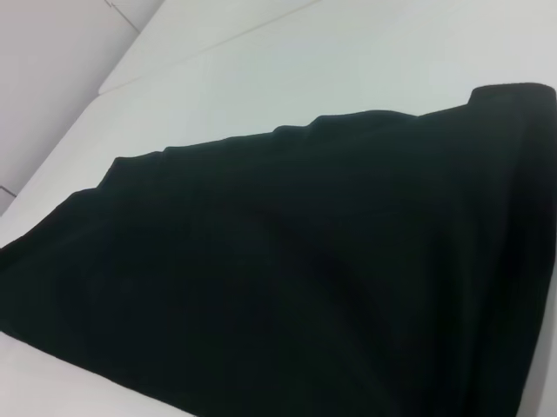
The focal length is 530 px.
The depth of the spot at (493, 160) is 0.252 m.
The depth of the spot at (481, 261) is 0.228 m.
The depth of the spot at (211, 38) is 0.710 m.
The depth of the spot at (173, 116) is 0.620 m.
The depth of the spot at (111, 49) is 1.004 m.
